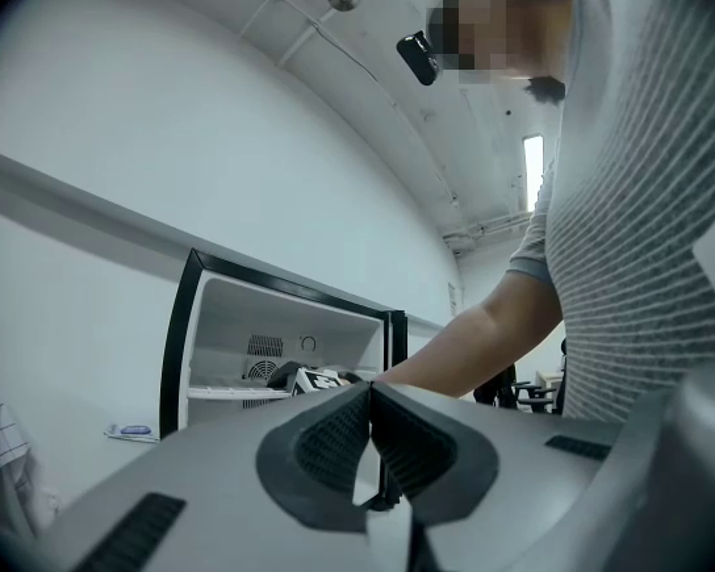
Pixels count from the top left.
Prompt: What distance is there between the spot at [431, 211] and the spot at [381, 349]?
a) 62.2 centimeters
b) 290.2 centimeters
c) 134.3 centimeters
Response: b) 290.2 centimeters

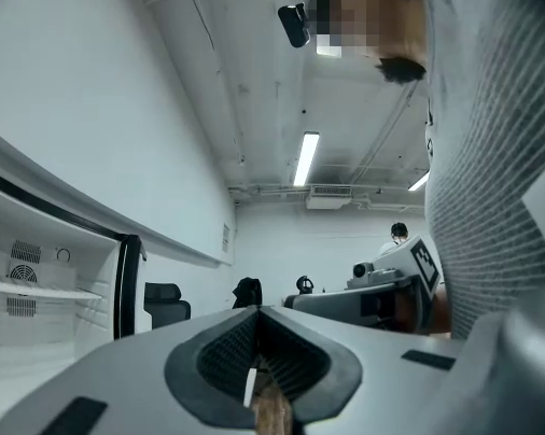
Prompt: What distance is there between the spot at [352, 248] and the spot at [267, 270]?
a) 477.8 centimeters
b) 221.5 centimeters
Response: b) 221.5 centimeters

